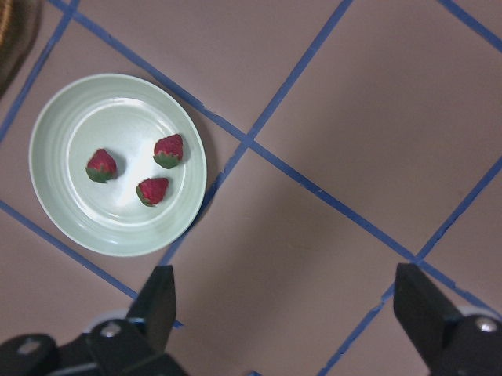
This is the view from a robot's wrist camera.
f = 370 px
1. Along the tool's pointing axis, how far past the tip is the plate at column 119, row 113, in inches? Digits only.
10.5
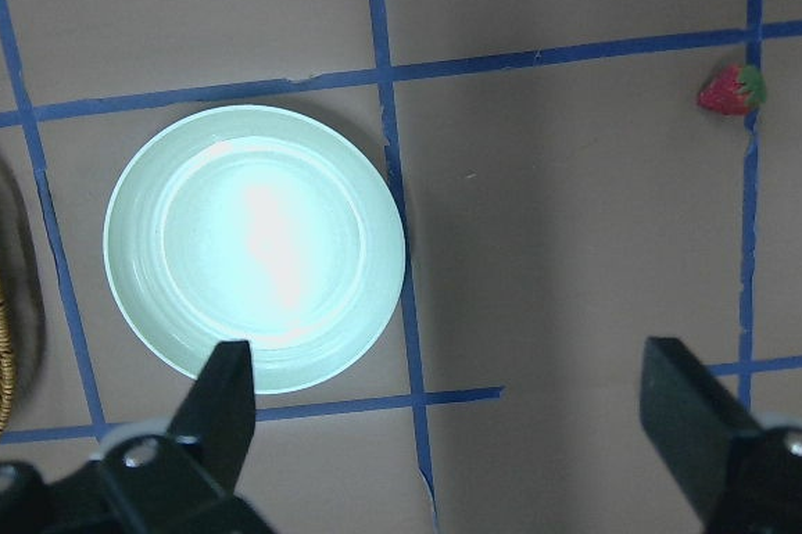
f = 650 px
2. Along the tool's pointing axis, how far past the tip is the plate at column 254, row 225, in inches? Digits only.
10.9
